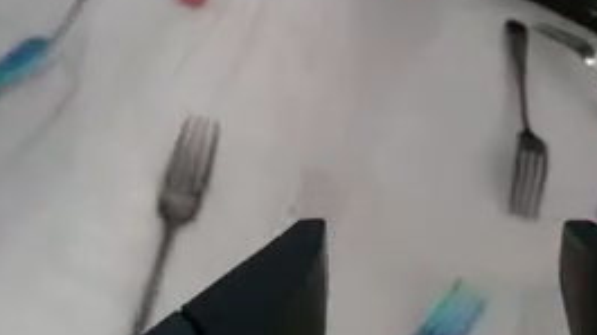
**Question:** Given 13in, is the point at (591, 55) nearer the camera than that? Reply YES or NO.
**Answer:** NO

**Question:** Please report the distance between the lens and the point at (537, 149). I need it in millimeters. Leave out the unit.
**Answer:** 559

